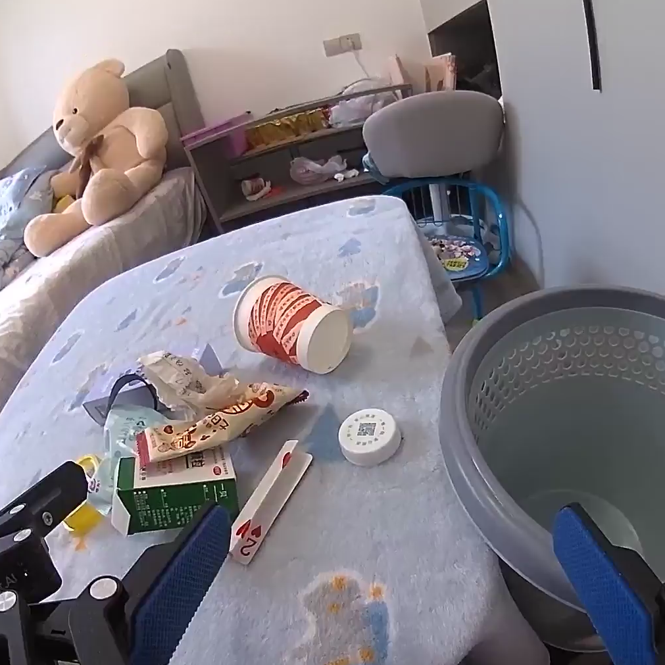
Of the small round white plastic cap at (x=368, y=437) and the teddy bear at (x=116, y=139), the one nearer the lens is the small round white plastic cap.
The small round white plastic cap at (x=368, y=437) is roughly 3.8 cm across.
